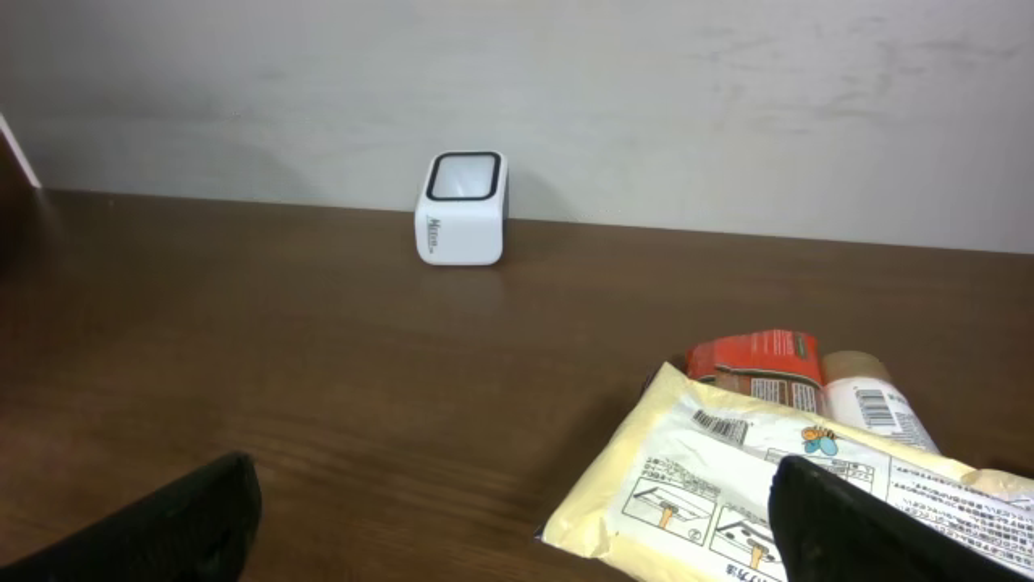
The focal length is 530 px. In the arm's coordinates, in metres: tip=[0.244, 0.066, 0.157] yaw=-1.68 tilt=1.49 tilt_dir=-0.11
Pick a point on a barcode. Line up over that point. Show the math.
Barcode: pixel (731, 429)
Going straight down, the gripper lands: below the picture
Offset right in the picture ≈ 0.098 m
Offset up in the picture ≈ 0.119 m
Picture right, in the arm's axes = (cos(yaw), sin(yaw)) = (cos(-1.68), sin(-1.68)) = (-0.109, -0.994)
Picture up, in the arm's axes = (-sin(yaw), cos(yaw)) = (0.994, -0.109)
Move = offset right × picture right + offset up × picture up = 0.098 × (-0.109, -0.994) + 0.119 × (0.994, -0.109) = (0.108, -0.110) m
Target = tip + move = (0.244, 0.066) + (0.108, -0.110) = (0.352, -0.044) m
Distance to move = √(0.108² + (-0.110)²) = 0.154 m
Lined up already (within 0.02 m)? 0.154 ≥ 0.02, so no
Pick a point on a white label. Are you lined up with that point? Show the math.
White label: pixel (866, 403)
Going straight down, the gripper lands: below the picture
Offset right in the picture ≈ 0.182 m
Offset up in the picture ≈ 0.148 m
Picture right, in the arm's axes = (cos(yaw), sin(yaw)) = (cos(-1.68), sin(-1.68)) = (-0.109, -0.994)
Picture up, in the arm's axes = (-sin(yaw), cos(yaw)) = (0.994, -0.109)
Move = offset right × picture right + offset up × picture up = 0.182 × (-0.109, -0.994) + 0.148 × (0.994, -0.109) = (0.127, -0.197) m
Target = tip + move = (0.244, 0.066) + (0.127, -0.197) = (0.371, -0.131) m
Distance to move = √(0.127² + (-0.197)²) = 0.234 m
Lined up (within 0.02 m)? 0.234 ≥ 0.02, so no
